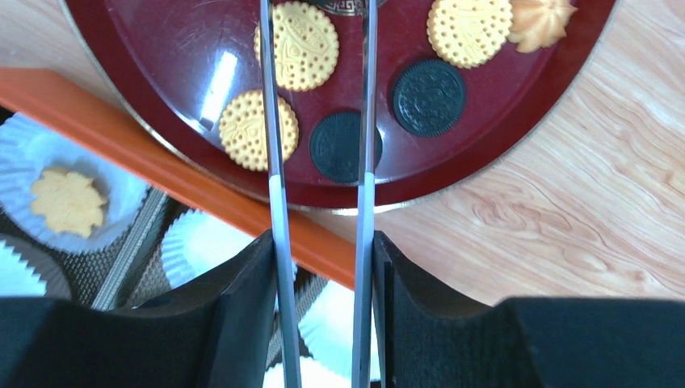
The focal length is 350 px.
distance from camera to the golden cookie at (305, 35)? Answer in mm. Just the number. 196
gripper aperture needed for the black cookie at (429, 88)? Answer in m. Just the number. 0.045
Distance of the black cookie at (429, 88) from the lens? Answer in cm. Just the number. 20.8
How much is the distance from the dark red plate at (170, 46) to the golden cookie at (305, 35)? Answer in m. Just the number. 0.081
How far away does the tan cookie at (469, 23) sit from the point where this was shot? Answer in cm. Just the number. 19.9
